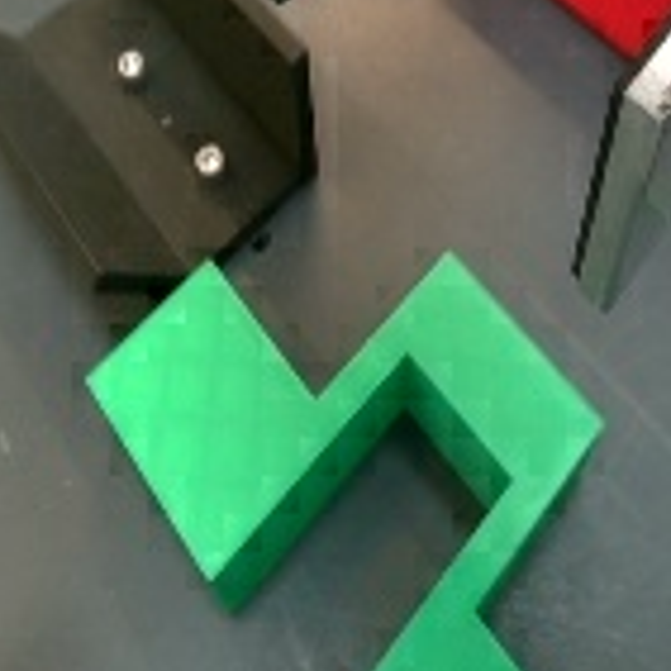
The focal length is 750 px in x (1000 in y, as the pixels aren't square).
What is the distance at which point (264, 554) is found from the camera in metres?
0.22

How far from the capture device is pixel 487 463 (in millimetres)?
211

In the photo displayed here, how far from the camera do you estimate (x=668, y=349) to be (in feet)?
0.80

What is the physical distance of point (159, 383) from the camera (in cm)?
21.9

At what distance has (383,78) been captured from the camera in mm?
296

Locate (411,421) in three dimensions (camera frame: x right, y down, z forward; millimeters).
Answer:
(25, 21, 242)

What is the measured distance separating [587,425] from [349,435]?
0.07 m

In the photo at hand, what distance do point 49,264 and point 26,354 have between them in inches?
1.07

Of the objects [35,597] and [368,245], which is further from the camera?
[368,245]

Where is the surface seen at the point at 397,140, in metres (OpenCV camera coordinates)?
(0.024, -0.057, 0.284)

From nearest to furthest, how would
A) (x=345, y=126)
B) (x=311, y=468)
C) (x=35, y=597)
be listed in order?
1. (x=311, y=468)
2. (x=35, y=597)
3. (x=345, y=126)

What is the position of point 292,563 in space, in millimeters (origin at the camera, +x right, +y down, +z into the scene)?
(-12, 51, 229)

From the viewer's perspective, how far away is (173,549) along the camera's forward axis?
23.3cm

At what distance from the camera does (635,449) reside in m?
0.23

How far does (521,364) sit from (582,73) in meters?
0.12

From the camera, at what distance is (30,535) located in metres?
0.24

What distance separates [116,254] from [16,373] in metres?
0.05

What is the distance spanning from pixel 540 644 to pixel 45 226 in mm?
201

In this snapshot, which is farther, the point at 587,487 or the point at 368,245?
the point at 368,245

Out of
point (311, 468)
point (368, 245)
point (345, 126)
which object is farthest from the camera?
point (345, 126)

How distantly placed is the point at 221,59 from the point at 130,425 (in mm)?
118

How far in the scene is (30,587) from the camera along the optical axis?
232 millimetres

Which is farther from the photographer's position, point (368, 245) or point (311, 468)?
point (368, 245)
